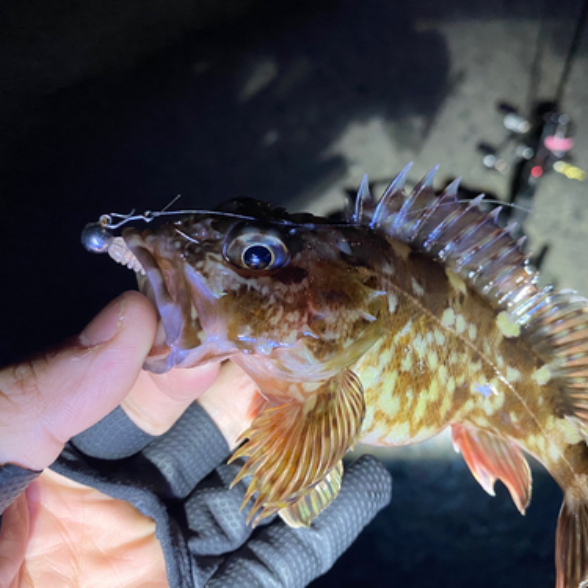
When the spot at (79,389) and the fishing reel at (532,152) are compared by distance to the camera, the closer is the spot at (79,389).
The distance from the camera to the spot at (29,90) is 40cm.
Relative to the camera, the spot at (384,359) sits at a depth of 25cm.
The depth of the spot at (430,325) is 26cm.
